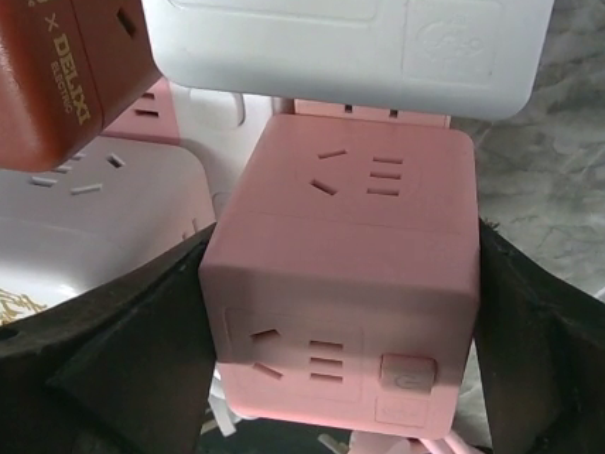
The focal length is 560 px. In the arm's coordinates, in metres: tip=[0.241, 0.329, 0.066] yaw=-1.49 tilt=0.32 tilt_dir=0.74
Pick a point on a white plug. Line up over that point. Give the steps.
White plug: at (37, 241)
Where the gripper would land: (347, 237)
Error right in the picture ≈ -0.069 m
Error up in the picture ≈ 0.012 m
Picture right, in the arm's axes = (cos(yaw), sin(yaw)) = (cos(-1.49), sin(-1.49)) = (0.081, -0.997)
Picture up, in the arm's axes = (-sin(yaw), cos(yaw)) = (0.997, 0.081)
Move = error right · picture right + error up · picture up = -0.069 · (0.081, -0.997) + 0.012 · (0.997, 0.081) = (0.006, 0.070) m
Target = tip + move = (0.241, 0.329) + (0.006, 0.070) = (0.247, 0.399) m
Length of the move = √(0.006² + 0.070²) = 0.070 m
Lined up before the move (within 0.02 m)? 0.070 ≥ 0.02, so no
